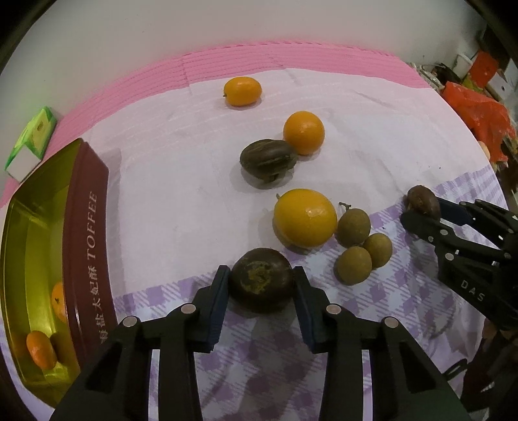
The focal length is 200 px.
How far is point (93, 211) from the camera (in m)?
0.123
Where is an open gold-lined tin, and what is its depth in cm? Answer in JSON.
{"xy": [87, 226], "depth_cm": 11.1}
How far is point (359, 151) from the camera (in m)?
0.174
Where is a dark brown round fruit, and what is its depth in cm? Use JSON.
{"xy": [261, 279], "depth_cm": 10.4}
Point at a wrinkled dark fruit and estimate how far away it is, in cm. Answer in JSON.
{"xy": [267, 159], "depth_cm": 13.1}
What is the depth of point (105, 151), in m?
0.171
